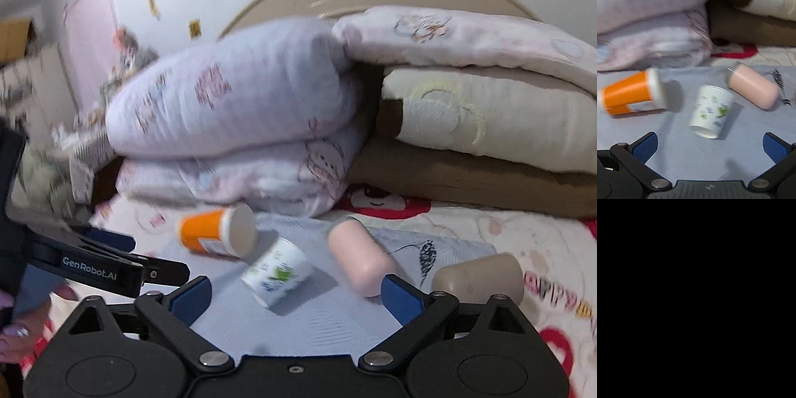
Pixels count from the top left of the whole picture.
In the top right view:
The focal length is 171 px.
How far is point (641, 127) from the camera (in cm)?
32.6
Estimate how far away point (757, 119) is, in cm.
35.7
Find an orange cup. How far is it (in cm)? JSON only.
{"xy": [631, 96], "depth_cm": 30.1}
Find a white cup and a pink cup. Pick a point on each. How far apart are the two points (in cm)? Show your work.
White cup: at (710, 112), depth ≈ 29.5 cm
Pink cup: at (752, 88), depth ≈ 35.1 cm
Gap in the image plane ≈ 10.0 cm
Depth gap = 35.1 - 29.5 = 5.6 cm
Total distance = √(gap in the image plane² + depth gap²) = √(10.0² + 5.6²) = 11.5 cm
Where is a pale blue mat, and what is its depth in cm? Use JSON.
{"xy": [684, 159], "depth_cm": 29.5}
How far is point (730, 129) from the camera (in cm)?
33.8
